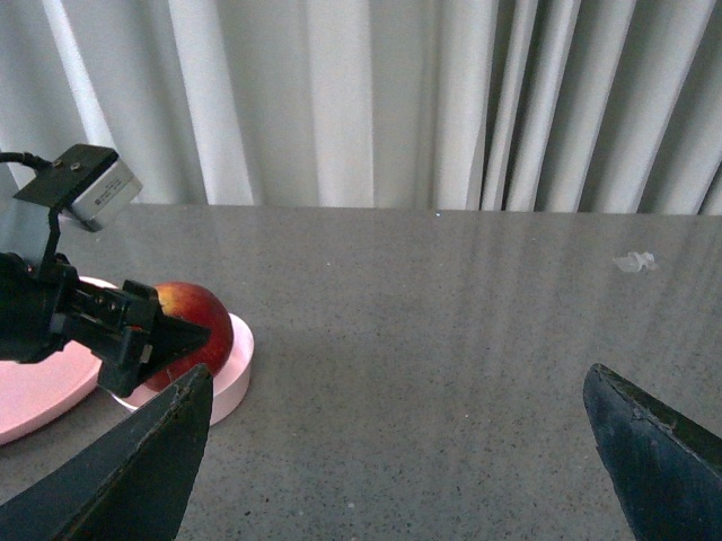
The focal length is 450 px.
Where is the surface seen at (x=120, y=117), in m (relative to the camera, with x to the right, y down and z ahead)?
(-0.356, -0.234, 0.657)

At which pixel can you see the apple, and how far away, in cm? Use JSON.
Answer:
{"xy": [194, 319], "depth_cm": 34.0}

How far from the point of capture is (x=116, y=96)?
63.9 cm

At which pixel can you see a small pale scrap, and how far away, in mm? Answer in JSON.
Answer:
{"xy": [634, 263], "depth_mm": 578}

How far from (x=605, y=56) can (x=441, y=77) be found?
20.2cm

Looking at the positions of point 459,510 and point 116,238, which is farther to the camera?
point 116,238

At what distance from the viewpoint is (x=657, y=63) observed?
0.564 m

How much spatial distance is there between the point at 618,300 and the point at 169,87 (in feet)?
2.209

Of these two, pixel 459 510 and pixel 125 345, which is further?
pixel 459 510

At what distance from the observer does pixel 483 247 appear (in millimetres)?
612

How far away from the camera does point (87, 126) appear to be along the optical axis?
26.68 inches

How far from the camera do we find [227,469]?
33.5 centimetres

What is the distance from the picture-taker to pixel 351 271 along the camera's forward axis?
1.843ft

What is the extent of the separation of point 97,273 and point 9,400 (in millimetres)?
209

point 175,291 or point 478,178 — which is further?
point 478,178

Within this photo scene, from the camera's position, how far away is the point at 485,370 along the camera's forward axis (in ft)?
1.378

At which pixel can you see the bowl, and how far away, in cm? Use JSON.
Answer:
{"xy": [234, 378], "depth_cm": 36.6}

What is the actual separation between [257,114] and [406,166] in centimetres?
23.7

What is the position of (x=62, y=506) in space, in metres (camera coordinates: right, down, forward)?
(-0.041, 0.032, 0.061)

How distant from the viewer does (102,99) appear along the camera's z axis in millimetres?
634
